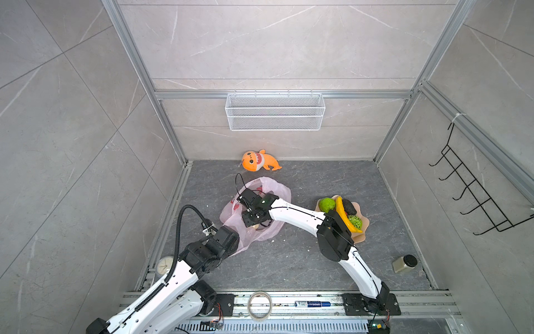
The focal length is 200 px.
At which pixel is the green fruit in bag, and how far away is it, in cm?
(355, 220), 88.5 cm
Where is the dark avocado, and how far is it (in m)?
(350, 210), 0.932 m
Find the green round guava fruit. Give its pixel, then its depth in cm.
(325, 204), 92.4 cm
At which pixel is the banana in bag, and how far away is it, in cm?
(339, 200), 94.5 cm
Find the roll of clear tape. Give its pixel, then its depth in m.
(259, 292), 0.761 m
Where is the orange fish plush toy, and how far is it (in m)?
(252, 161), 1.113 m
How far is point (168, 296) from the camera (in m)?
0.459
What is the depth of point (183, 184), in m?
1.148
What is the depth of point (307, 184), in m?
1.120
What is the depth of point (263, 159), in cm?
115.0
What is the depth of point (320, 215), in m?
0.585
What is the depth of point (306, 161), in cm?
123.6
